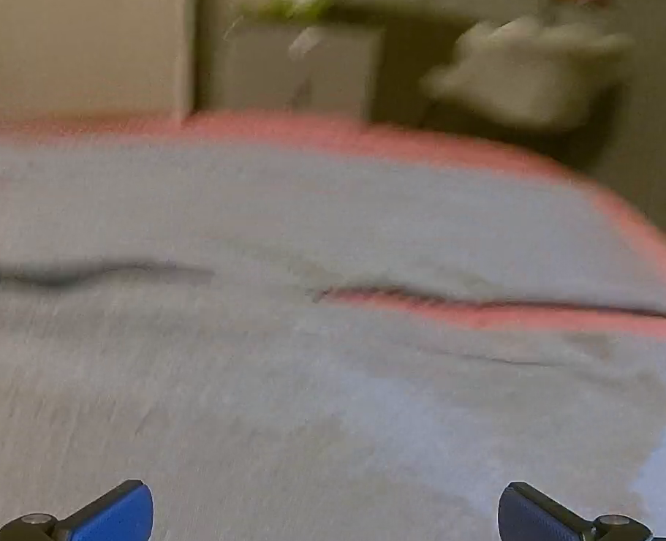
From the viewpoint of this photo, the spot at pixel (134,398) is 11.2 inches away.
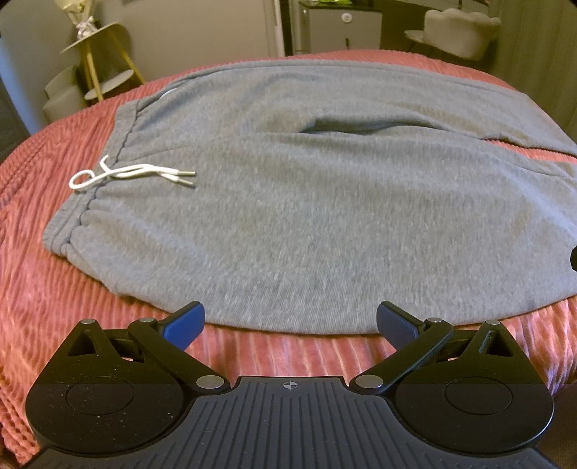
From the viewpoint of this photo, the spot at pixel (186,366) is 2.7 inches away.
